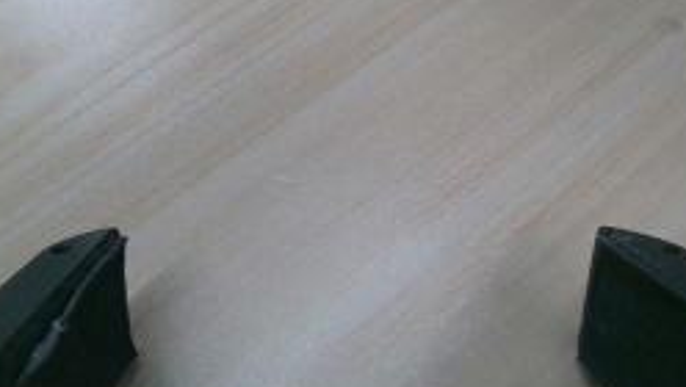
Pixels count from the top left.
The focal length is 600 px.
How far away from the viewer does point (590,189) sit (inches)? Digits only. 5.1
is the camera less than 2 inches away from point (366,255)
Yes or no? no
In this picture, how far from the camera is point (352,172) (inches)? Digits only. 5.0
Give the 3D distance separating point (413,139) and point (366,255). I need it in inches. Digits only. 1.2
Is point (513,73) at less than 10 inches from the camera? Yes or no? yes
What is the Euclidean distance between point (341,26) and point (560,194) (inches)? Digits only. 2.5
What depth does the camera see point (413,139) at (inches)? Digits only. 5.2
please estimate depth for point (341,26)
I need it in inches. Digits only. 5.8
